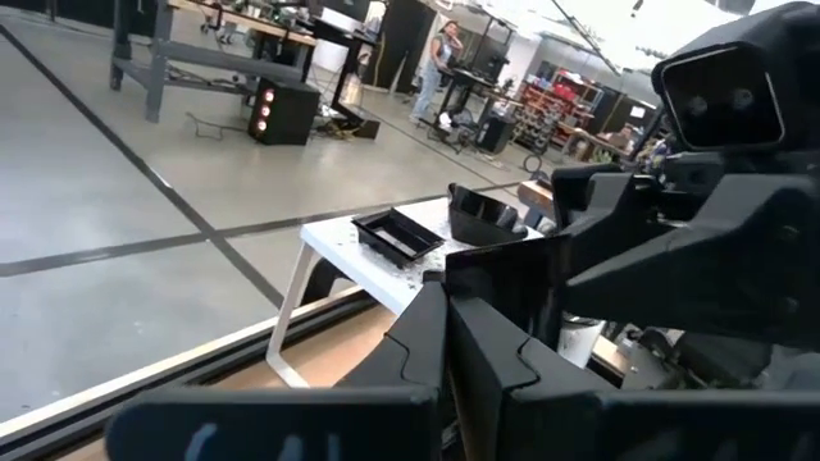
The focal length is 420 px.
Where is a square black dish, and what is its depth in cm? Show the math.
Pixel: (400, 238)
Endpoints: (363, 217), (423, 254)
Apparent span = √((423 - 363)² + (254 - 217)²) = 70 px
Physical span ≈ 5.9 cm
Depth = focal length × physical span / apparent span = 420 × 5.9 / 70 = 35.4 cm
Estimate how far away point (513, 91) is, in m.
4.89
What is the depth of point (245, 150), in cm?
301.2
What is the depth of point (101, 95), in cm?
291.8
